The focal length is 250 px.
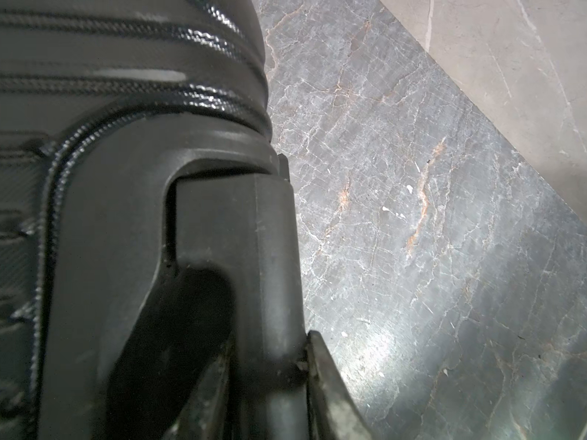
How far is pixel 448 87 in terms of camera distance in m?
0.396

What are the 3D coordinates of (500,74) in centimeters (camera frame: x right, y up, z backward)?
(32.1, 21.4, -41.1)

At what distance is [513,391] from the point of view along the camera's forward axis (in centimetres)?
32.4

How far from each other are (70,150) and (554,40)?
0.546m

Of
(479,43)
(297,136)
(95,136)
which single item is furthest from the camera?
(479,43)

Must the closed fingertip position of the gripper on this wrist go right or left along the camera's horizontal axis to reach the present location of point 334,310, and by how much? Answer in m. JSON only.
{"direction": "right", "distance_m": 0.054}

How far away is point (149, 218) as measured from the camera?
0.252 ft

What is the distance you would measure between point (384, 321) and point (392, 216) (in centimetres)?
11.9

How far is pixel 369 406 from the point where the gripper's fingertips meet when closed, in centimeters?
24.5

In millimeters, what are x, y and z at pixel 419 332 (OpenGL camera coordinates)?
(146, -123, -308)

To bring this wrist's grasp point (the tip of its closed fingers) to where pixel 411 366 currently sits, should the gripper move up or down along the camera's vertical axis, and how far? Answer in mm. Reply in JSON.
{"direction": "down", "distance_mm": 108}

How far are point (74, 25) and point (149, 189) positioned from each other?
0.160 ft

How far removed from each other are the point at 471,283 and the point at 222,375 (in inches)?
14.13

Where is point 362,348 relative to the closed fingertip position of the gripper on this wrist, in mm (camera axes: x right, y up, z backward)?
(85, -86, -191)

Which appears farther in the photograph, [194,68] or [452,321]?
[452,321]

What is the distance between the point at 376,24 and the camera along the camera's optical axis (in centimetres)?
38.8

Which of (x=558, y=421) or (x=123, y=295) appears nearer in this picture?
(x=123, y=295)

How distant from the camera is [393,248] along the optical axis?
320 millimetres

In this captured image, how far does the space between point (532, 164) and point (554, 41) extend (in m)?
0.168

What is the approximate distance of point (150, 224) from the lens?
77 millimetres

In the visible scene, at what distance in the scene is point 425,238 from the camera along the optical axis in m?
0.334

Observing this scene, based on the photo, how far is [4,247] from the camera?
0.063 meters

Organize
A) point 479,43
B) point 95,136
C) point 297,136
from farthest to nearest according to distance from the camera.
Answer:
point 479,43
point 297,136
point 95,136

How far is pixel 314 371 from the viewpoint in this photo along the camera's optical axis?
0.272 ft

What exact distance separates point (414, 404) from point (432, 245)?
0.172m

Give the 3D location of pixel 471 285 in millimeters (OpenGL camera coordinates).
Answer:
(223, -78, -338)
